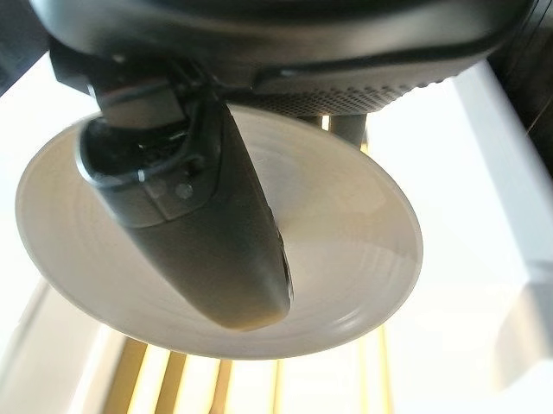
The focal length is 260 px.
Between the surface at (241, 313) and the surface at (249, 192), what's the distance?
Somewhere around 4.6 cm.
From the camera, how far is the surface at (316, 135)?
Looks like 8.6 cm.
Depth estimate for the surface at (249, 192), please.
Roughly 6.6 cm.
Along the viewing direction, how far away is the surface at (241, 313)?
8.9 cm, roughly.
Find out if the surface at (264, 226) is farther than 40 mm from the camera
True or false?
true
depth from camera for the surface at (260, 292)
8.4 cm from the camera.
